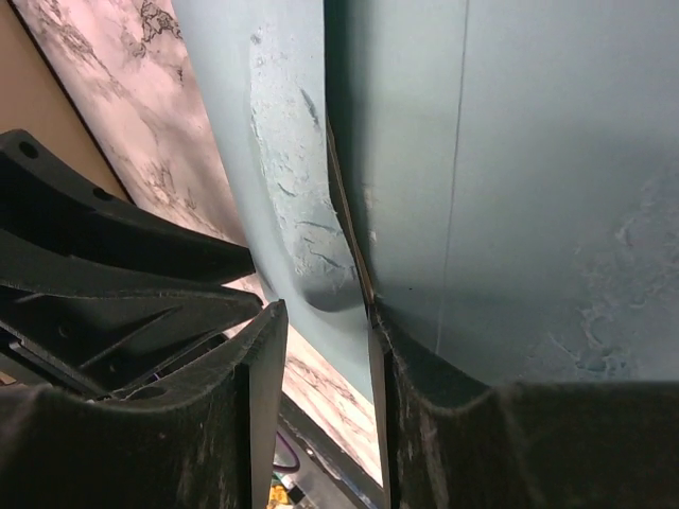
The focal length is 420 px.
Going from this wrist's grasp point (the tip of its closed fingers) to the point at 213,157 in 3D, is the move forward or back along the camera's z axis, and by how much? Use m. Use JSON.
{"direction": "forward", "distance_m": 0.041}

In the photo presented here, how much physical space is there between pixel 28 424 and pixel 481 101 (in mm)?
78

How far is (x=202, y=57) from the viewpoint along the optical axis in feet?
0.434

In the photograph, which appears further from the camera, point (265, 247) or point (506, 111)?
point (265, 247)

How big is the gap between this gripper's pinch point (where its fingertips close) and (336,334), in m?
0.031

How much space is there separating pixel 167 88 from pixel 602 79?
0.179m

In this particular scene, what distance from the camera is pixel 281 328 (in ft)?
0.453

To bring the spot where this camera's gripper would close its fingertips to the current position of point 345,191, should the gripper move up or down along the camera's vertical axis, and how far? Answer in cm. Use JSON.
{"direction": "up", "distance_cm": 3.9}

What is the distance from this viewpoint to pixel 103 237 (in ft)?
0.635

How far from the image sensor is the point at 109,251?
0.199m

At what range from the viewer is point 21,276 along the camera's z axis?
143 mm

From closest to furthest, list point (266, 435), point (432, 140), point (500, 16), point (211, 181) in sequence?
point (500, 16) < point (432, 140) < point (266, 435) < point (211, 181)

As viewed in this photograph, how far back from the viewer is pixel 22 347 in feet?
0.531

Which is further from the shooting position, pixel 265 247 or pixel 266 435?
pixel 265 247

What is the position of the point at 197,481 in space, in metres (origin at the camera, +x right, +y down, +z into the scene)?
(-0.023, 0.035, 0.065)

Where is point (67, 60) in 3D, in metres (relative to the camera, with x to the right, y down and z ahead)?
(-0.206, -0.147, 0.308)

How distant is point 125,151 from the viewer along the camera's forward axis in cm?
32.6

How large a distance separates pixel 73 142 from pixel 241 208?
0.304 m

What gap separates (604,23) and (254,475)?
0.108 meters

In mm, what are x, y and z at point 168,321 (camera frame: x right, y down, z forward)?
(-78, 29, 185)

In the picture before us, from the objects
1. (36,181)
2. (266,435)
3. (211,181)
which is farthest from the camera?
(211,181)

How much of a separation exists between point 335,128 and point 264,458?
8.9cm

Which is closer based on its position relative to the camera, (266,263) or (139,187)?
(266,263)

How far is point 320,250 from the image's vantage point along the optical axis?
0.140 m

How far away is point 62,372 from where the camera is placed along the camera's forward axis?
0.566 ft

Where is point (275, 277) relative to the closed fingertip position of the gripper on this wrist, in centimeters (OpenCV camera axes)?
(-2.5, -1.1, 4.0)
